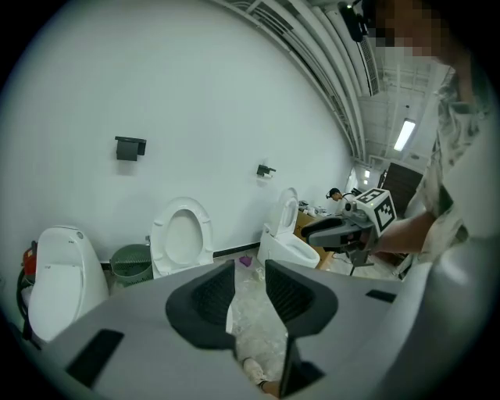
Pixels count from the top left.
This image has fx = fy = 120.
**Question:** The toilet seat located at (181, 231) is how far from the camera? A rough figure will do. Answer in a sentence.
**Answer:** Seen from the camera, the toilet seat located at (181, 231) lies at a depth of 63 cm.

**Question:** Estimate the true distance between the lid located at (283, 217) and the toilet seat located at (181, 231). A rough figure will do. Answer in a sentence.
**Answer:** A straight line from the lid located at (283, 217) to the toilet seat located at (181, 231) would be 102 cm long.

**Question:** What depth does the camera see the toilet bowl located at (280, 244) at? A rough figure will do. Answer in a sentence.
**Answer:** The depth of the toilet bowl located at (280, 244) is 119 cm.

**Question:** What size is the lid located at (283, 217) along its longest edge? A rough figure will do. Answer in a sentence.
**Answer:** Physically, the lid located at (283, 217) is about 53 cm in length.

